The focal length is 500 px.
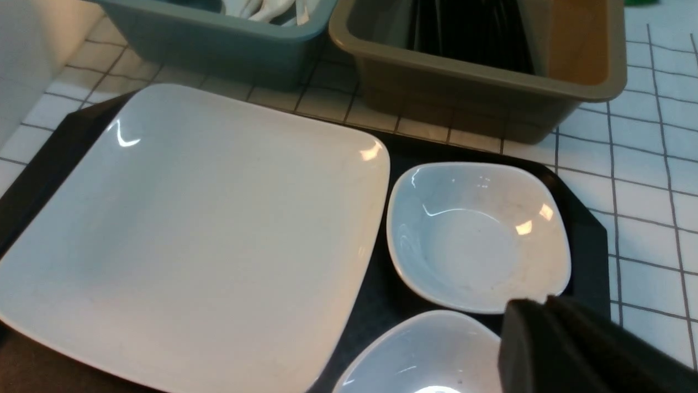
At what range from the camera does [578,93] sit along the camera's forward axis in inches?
14.45

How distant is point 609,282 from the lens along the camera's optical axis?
0.381 metres

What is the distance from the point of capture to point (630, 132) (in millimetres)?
473

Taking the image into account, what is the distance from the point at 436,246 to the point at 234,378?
0.176 m

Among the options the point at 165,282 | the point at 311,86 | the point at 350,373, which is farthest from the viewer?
the point at 311,86

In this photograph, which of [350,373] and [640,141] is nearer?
[350,373]

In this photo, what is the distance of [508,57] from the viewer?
52.8cm

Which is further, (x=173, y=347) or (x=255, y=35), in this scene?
(x=255, y=35)

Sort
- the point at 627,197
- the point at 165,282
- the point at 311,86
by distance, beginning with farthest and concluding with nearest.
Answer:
the point at 311,86
the point at 627,197
the point at 165,282

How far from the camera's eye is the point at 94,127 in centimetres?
42.5

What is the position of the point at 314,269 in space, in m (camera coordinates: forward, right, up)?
(0.375, -0.026, -0.055)

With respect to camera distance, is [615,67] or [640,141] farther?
[640,141]

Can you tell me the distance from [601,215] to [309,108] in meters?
0.275

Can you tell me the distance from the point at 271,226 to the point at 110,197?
130 mm

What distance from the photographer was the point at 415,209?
395 mm

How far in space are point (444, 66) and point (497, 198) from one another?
0.111m

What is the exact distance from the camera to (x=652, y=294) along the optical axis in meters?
0.376

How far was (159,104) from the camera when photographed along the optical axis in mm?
444

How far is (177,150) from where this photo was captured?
0.433m

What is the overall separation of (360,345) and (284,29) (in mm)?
250

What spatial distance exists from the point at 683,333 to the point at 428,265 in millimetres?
189

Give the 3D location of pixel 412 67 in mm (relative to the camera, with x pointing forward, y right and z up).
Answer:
(385, 49, 99)

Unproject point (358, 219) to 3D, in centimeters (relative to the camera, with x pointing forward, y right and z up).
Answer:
(39.5, 0.7, -1.8)
